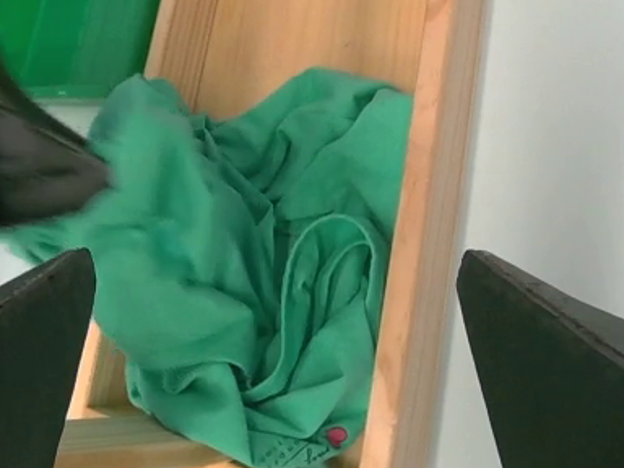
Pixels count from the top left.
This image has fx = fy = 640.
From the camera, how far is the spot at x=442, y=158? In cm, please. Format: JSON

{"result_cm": 35.4}

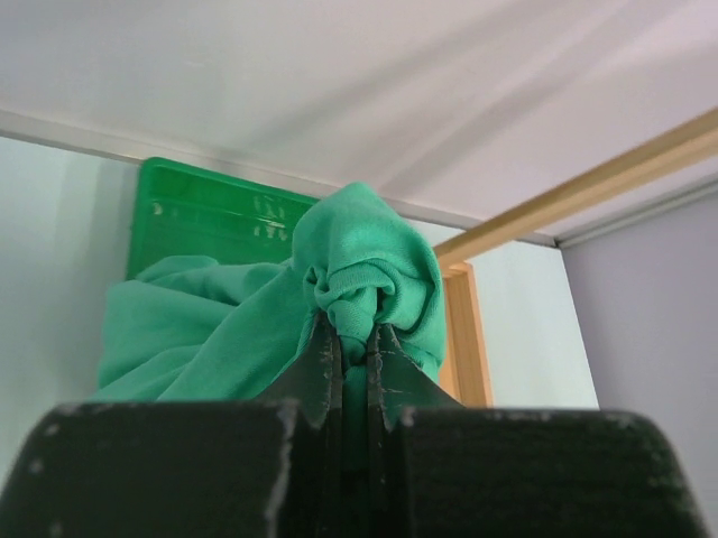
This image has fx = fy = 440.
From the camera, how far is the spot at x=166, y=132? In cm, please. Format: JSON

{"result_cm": 49.9}

